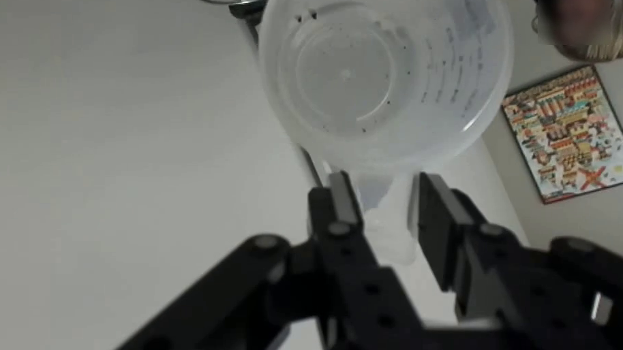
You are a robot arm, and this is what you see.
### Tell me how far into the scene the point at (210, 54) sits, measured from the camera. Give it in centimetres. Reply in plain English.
100.2 cm from the camera.

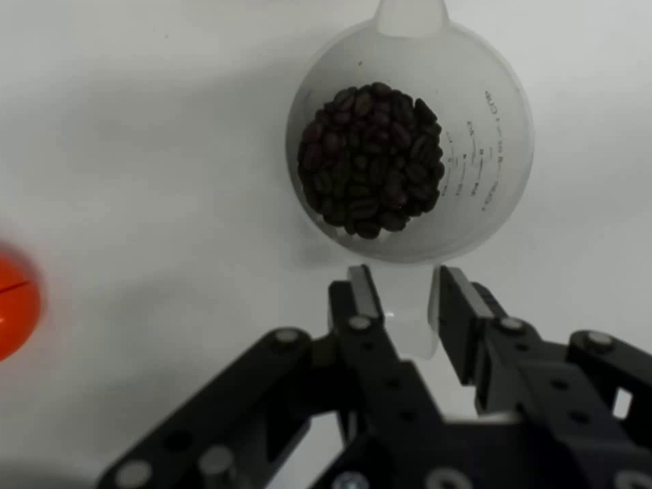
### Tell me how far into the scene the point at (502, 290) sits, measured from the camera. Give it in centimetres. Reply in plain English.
27.9 cm from the camera.

